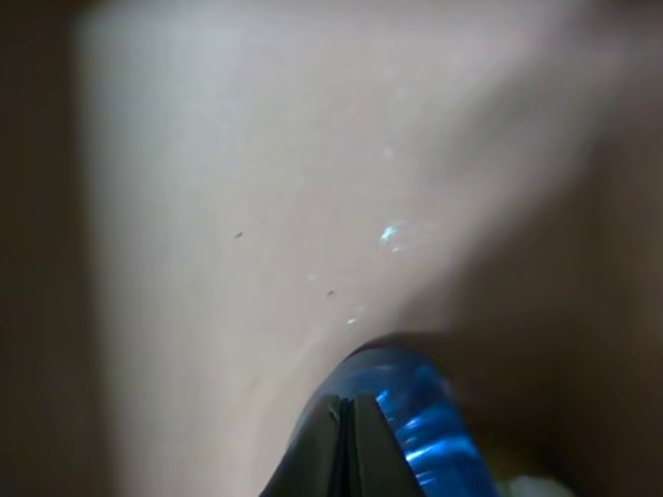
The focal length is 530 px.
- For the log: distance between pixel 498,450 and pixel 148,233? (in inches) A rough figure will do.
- ~5 in
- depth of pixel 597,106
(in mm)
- ~147 mm
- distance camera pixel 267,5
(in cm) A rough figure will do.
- ~12 cm
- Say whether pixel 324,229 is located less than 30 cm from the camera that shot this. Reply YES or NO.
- YES
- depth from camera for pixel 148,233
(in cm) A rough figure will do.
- ~14 cm
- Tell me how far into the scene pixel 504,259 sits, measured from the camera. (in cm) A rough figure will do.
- ~16 cm
